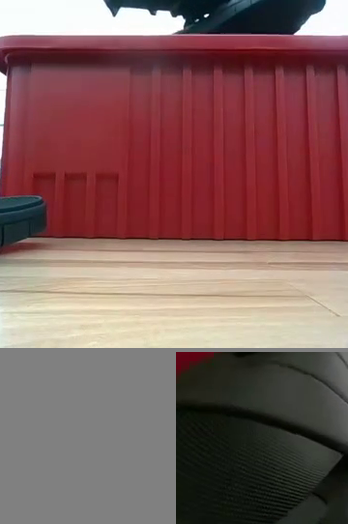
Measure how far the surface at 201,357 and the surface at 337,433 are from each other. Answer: They're about 15.7 in apart.
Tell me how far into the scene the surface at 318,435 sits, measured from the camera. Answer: Around 3.6 in.
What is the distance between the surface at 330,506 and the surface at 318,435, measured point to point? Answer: They're about 1.2 in apart.
